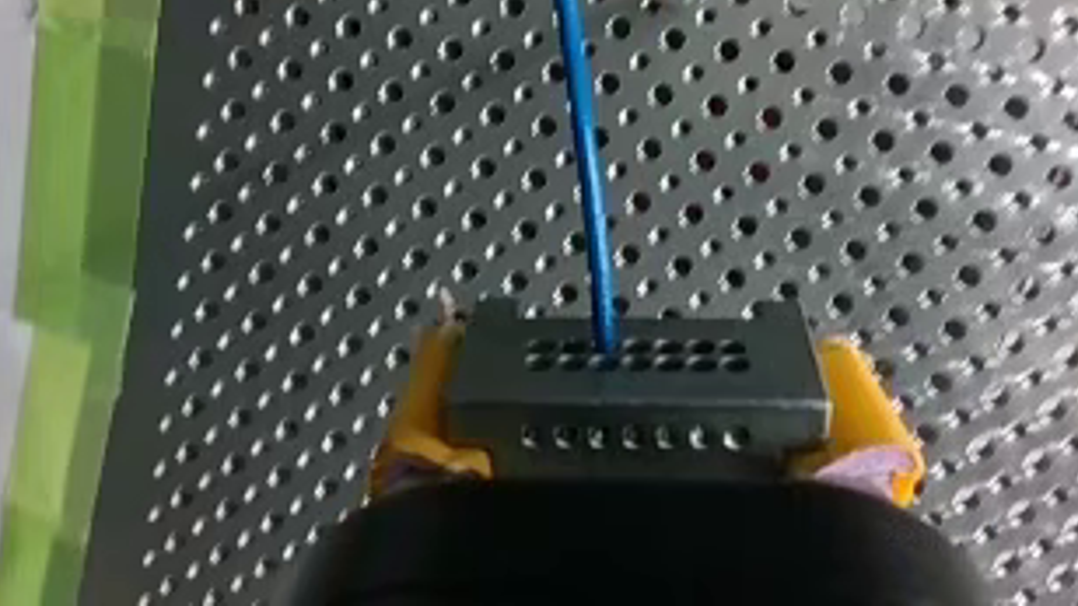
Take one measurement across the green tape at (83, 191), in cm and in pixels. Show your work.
Actual size ≈ 4.6 cm
Edge pixels: (28, 186), (136, 197)
Size in pixels = √((136 − 28)² + (197 − 186)²) = 109 px
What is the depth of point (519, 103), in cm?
38.8
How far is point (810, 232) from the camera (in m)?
0.380
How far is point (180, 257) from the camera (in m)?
0.418
